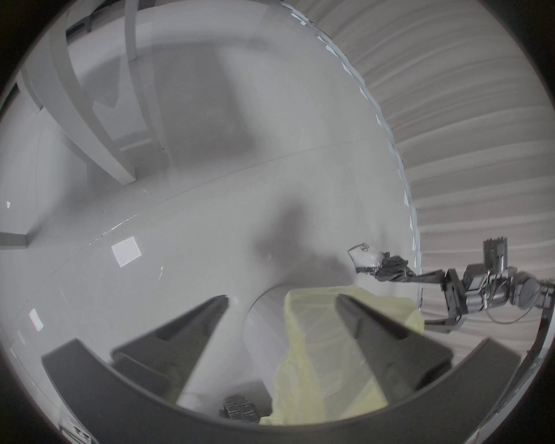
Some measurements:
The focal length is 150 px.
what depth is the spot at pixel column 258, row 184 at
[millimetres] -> 297 millimetres.
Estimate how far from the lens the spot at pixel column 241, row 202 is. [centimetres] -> I'd say 27.8 centimetres.
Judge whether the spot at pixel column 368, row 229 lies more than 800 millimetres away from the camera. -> nope
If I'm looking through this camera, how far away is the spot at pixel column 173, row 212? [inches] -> I'd say 8.6 inches.
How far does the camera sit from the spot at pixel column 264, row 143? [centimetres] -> Around 31.1 centimetres.
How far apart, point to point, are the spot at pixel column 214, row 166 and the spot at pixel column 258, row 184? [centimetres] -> Around 9.3 centimetres, point to point.
